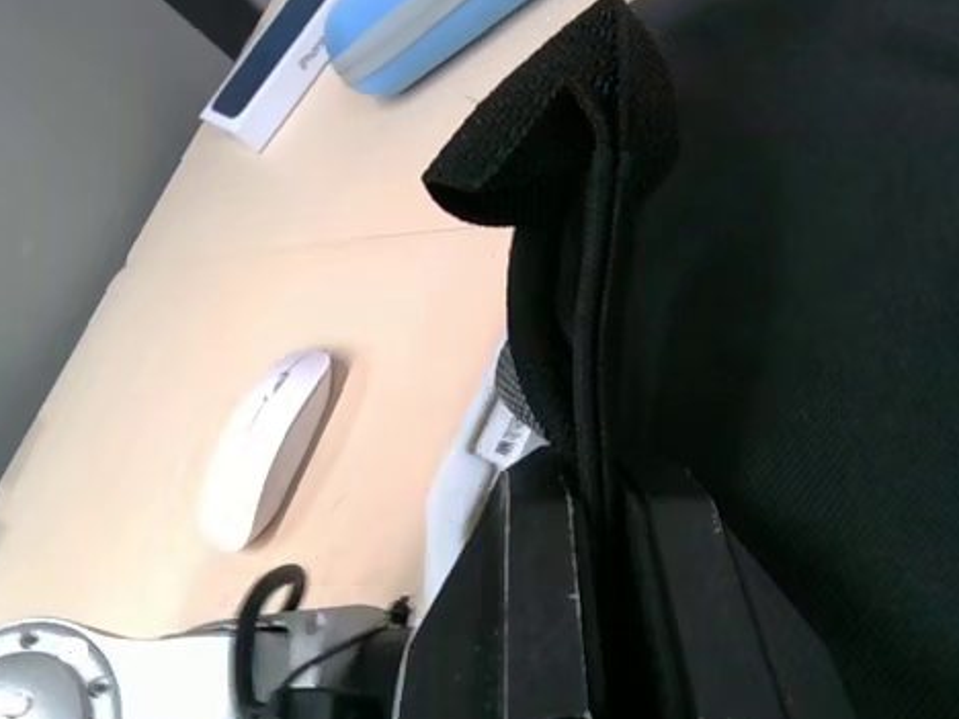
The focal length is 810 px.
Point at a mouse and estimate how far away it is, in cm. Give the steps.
Pixel: (269, 431)
Opposite edges: (211, 544), (312, 352)
Apparent span = √((312 − 211)² + (544 − 352)²) = 217 px
True span ≈ 10.3 cm
Depth = focal length × true span / apparent span = 810 × 10.3 / 217 = 38.4 cm
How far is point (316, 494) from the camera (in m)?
0.353
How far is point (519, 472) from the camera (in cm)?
8.4
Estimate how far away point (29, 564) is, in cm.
51.2
